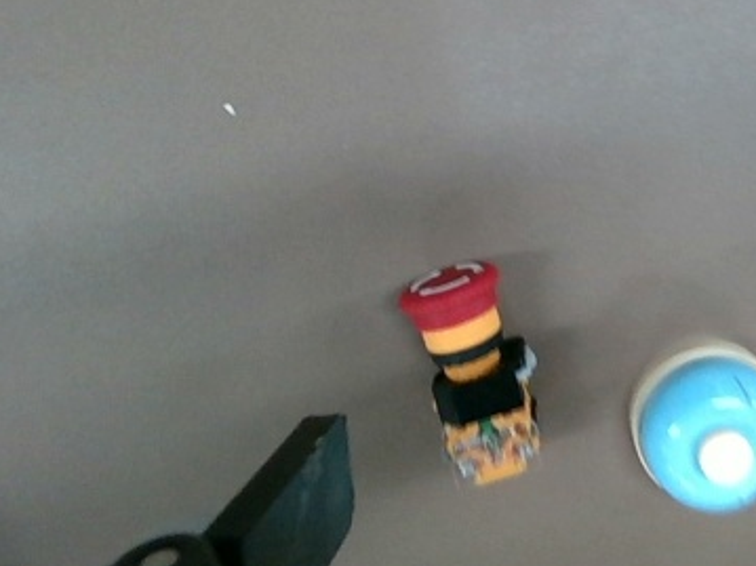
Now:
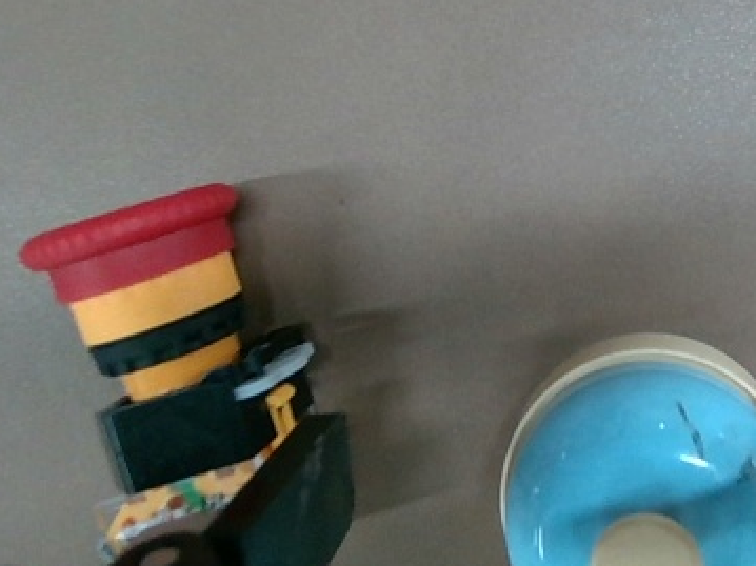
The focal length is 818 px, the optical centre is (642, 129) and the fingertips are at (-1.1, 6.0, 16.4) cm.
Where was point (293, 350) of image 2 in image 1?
[524, 350]
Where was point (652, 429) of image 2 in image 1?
[725, 391]
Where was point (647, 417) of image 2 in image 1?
[722, 385]
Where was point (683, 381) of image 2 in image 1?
[736, 368]
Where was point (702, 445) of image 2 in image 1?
[750, 399]
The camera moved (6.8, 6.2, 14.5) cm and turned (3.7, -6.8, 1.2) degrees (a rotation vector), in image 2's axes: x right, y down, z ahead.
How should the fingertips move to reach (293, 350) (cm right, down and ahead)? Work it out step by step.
Same point in image 1: (524, 350)
Lens distortion: small
Corrected for the turn = (524, 350) rotated by (-3.7, 6.8, -1.2) degrees = (626, 407)
Disparity in x = 626 − 293 = 333 px
Pixels from centre = 626 − 642 = -16 px
Depth = (focal length × move right − pixels from centre × move ahead) / disparity = (818 × 6.8 − (-16) × 14.5) / 333 = (5562.4 − (-232)) / 333 = 5794.4 / 333 = 17.4 cm
Right of the camera = (x − centre x) × depth / focal length = (293 − 642) × 17.4 / 818 = -7.4 cm
Down from the camera = (y − centre y) × depth / focal length = (350 − 129) × 17.4 / 818 = 4.7 cm
From the fingertips = (right, down, depth) − fingertips = (-7.4, 4.7, 17.4) − (-1.1, 6.0, 16.4) = (-6.3, -1.3, 1.0) cm
Between the fingers? no
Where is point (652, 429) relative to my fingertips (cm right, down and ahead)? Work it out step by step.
Same point in image 1: (725, 391)
Lens distortion: small
Corrected for the turn = (725, 391) rotated by (-3.7, 6.8, -1.2) degrees = (834, 454)
Disparity in x = 834 − 652 = 182 px
Pixels from centre = 834 − 642 = 192 px
Depth = (focal length × move right − pixels from centre × move ahead) / disparity = (818 × 6.8 − 192 × 14.5) / 182 = (5562.4 − 2784) / 182 = 2778.4 / 182 = 15.3 cm
Right of the camera = (x − centre x) × depth / focal length = (652 − 642) × 15.3 / 818 = 0.2 cm
Down from the camera = (y − centre y) × depth / focal length = (429 − 129) × 15.3 / 818 = 5.6 cm
From the fingertips = (right, down, depth) − fingertips = (0.2, 5.6, 15.3) − (-1.1, 6.0, 16.4) = (1.3, -0.4, -1.1) cm
Between the fingers? yes
